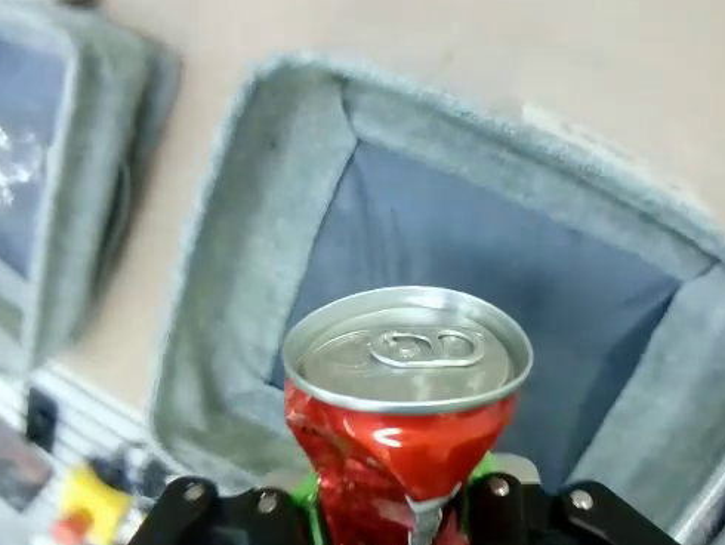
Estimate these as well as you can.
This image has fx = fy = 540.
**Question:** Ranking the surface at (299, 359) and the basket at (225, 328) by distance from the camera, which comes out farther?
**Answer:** The basket at (225, 328).

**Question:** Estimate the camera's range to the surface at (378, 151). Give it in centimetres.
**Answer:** 28.2 cm.

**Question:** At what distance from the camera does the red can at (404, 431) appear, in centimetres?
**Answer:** 10.2 cm.

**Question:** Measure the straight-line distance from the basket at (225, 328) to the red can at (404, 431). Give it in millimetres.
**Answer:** 225 mm.

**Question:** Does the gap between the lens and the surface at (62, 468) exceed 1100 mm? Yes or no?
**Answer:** No.

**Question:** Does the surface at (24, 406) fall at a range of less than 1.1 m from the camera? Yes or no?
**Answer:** Yes.

